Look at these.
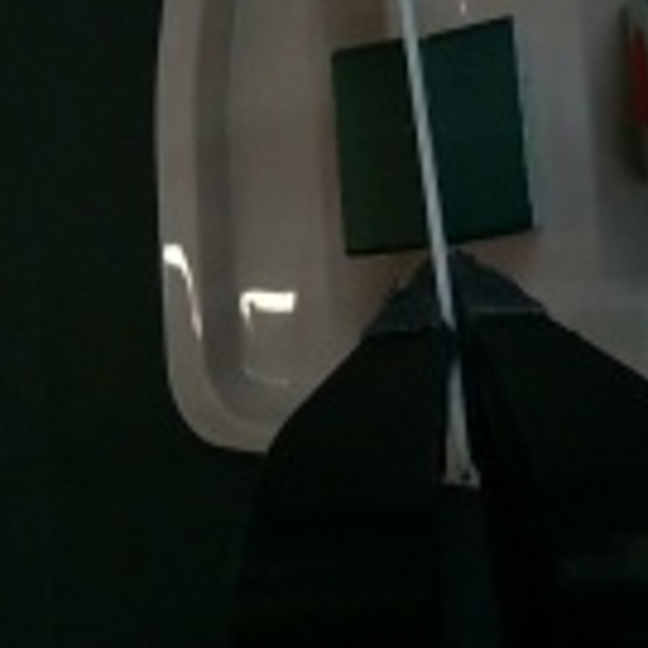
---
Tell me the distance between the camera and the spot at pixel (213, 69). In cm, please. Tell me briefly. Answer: About 23.2cm.
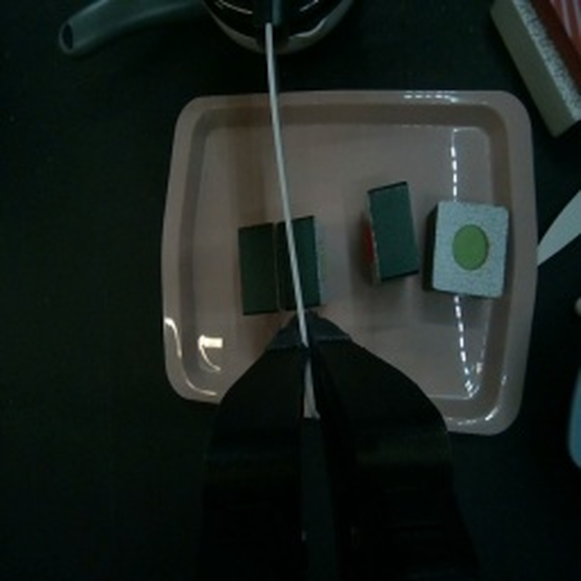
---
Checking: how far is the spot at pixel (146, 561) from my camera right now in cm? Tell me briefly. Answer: The camera is 25.0cm from the spot at pixel (146, 561).
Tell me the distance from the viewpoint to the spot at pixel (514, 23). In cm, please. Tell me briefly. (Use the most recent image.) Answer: That's 21.6cm.
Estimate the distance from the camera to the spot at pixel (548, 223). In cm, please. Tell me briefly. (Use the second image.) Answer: It's about 21.8cm away.
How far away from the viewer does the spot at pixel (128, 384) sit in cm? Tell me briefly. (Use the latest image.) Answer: Depth: 26.1cm.
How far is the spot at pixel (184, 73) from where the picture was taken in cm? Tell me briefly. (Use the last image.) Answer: About 27.0cm from the camera.
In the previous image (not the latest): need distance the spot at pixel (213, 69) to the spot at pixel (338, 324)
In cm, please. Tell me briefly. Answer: 7.0cm or so.
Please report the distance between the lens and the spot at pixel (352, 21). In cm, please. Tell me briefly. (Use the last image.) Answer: I'd say 24.9cm.
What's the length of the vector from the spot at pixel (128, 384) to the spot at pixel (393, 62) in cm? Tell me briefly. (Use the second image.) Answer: The distance is about 25.5cm.
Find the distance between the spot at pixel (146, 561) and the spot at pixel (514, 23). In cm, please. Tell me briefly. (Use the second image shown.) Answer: roughly 36.0cm
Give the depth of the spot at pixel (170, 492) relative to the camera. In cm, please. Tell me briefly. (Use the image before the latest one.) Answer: Estimated at 24.9cm.
